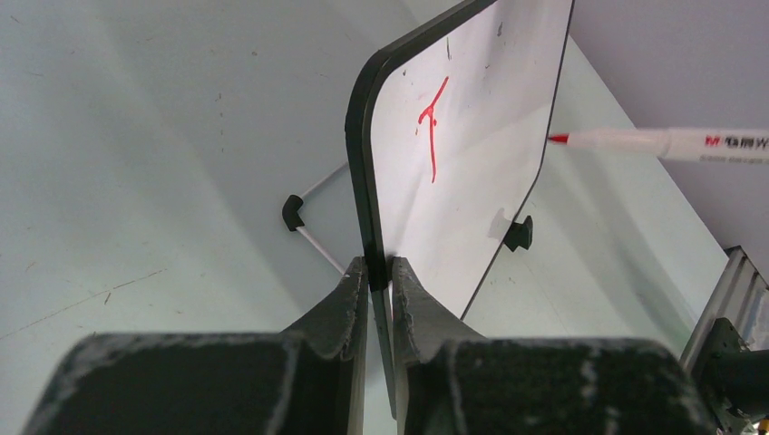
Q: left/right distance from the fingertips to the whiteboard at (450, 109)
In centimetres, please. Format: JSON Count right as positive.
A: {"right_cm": 2.7}
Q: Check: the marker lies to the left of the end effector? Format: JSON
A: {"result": false}
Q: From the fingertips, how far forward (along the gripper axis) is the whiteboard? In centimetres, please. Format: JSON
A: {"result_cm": 5.5}
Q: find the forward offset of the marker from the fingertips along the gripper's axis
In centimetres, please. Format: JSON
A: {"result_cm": 1.1}
